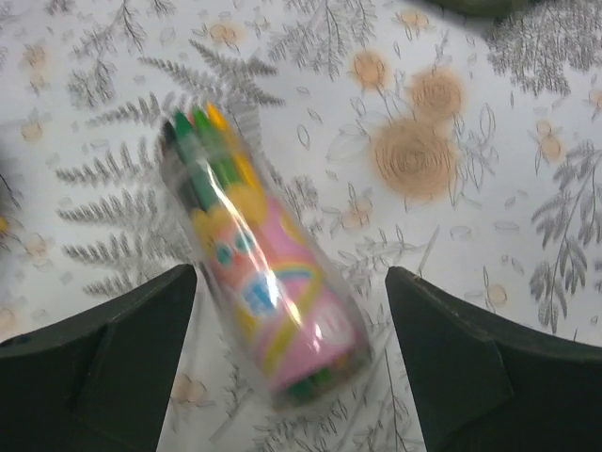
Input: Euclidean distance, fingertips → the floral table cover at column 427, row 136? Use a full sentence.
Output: Distance from the claw tips to the floral table cover is estimated at 10.6 cm.
